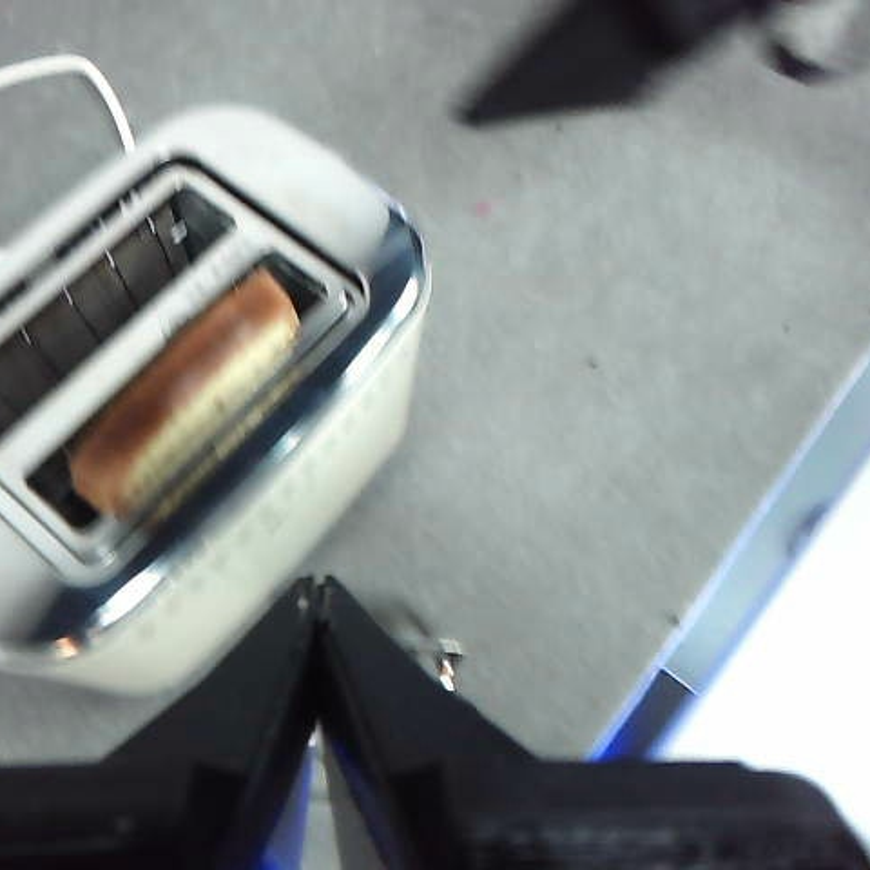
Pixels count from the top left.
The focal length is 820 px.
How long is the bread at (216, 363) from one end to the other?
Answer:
10.5 centimeters
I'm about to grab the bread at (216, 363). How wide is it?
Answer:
3.5 centimeters
